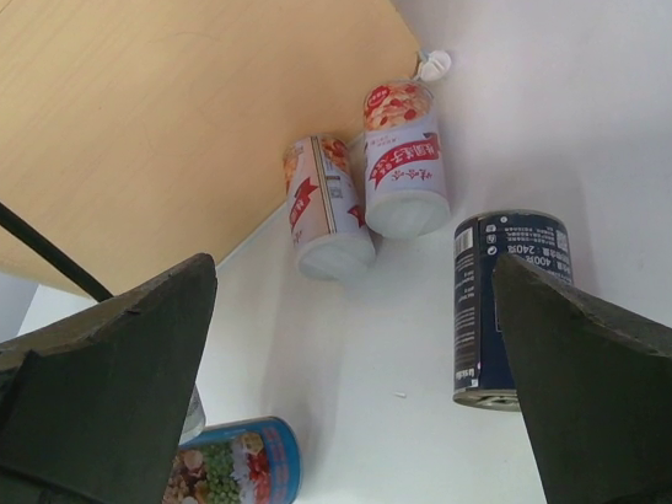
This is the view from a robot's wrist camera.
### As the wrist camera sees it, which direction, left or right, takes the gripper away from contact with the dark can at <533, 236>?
left

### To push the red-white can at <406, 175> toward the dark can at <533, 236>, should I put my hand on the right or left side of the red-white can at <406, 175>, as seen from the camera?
left

